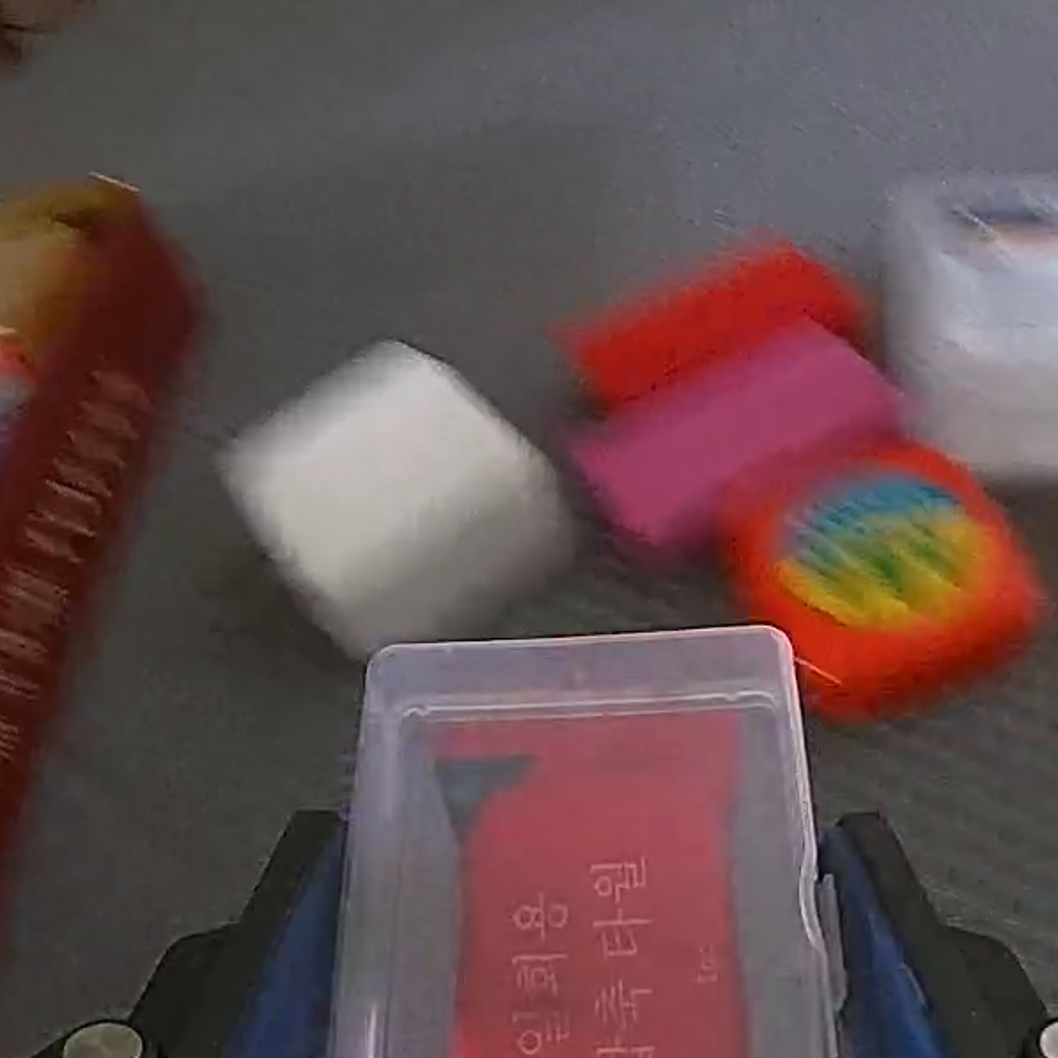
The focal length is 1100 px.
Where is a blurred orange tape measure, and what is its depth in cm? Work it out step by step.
Pixel: (876, 571)
Edge pixels: (820, 480), (958, 688)
Span in pixels = √((958 - 820)² + (688 - 480)²) = 250 px
Actual span ≈ 4.3 cm
Distance from the camera = focal length · actual span / span in pixels = 1100 · 4.3 / 250 = 18.9 cm
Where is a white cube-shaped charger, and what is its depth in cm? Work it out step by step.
Pixel: (401, 490)
Edge pixels: (288, 588), (511, 425)
Span in pixels = √((511 - 288)² + (588 - 425)²) = 276 px
Actual span ≈ 5.1 cm
Distance from the camera = focal length · actual span / span in pixels = 1100 · 5.1 / 276 = 20.3 cm
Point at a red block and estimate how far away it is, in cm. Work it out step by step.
Pixel: (699, 312)
Edge pixels: (572, 364), (848, 281)
Span in pixels = √((848 - 572)² + (364 - 281)²) = 288 px
Actual span ≈ 6.3 cm
Distance from the camera = focal length · actual span / span in pixels = 1100 · 6.3 / 288 = 24.1 cm
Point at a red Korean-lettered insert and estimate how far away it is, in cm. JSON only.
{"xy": [583, 950], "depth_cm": 10.1}
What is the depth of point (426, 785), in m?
0.113
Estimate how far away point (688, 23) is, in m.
0.354
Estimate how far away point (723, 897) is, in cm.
10.4
